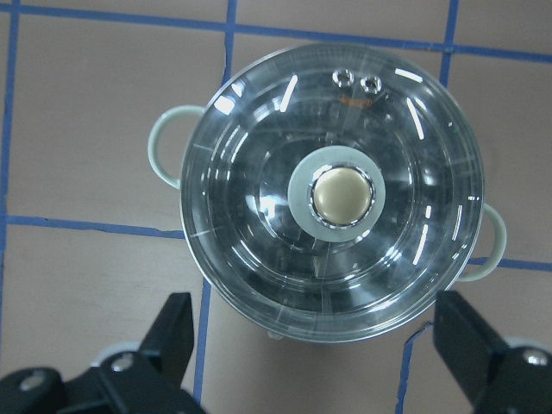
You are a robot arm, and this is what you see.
Operator: Please tell me whether the spot at pixel (130, 172) or the spot at pixel (335, 322) is farther from the camera.
Robot: the spot at pixel (130, 172)
Operator: What is the Euclidean distance between the spot at pixel (102, 96) and the spot at pixel (335, 322)?
Robot: 35 cm
Operator: Please tell me the depth of the spot at pixel (348, 352) as seen from the camera.
Robot: 47 cm
Operator: Please tell me the depth of the spot at pixel (12, 218) as seen from the camera.
Robot: 46 cm
Operator: Depth reading at the spot at pixel (102, 96)?
Robot: 45 cm
Operator: What's the z-distance of the spot at pixel (441, 361) from the camera?
Robot: 47 cm
Operator: From the camera, how far is the spot at pixel (153, 261)?
Robot: 46 cm
Operator: How far apart are the spot at pixel (130, 172) and the spot at pixel (441, 361) in real space, point to point?
Robot: 42 cm
